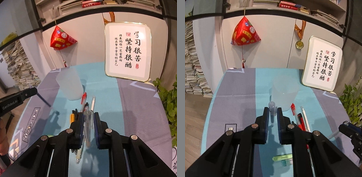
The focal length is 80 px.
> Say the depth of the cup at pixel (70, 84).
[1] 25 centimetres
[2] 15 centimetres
1
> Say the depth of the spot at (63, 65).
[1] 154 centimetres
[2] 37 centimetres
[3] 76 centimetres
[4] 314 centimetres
3
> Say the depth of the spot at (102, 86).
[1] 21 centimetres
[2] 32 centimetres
2
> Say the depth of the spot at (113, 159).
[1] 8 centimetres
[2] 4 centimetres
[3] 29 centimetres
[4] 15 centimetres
2
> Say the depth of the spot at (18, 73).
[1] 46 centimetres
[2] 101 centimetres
2
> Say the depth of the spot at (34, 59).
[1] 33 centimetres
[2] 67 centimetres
2
